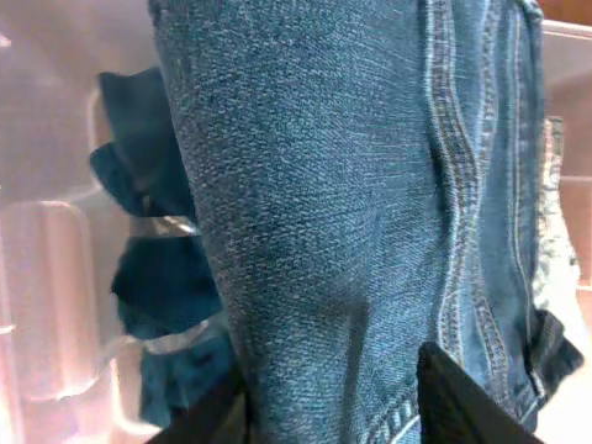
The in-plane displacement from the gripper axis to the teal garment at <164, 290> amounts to 9.9 centimetres left and 5.6 centimetres down.
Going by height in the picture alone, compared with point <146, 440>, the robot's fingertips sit higher.
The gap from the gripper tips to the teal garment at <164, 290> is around 15.6 centimetres.
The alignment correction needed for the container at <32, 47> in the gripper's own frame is 19.8 centimetres left and 6.1 centimetres up.
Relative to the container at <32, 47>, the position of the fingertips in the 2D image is lower.
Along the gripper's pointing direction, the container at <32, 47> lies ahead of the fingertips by 20.1 centimetres.
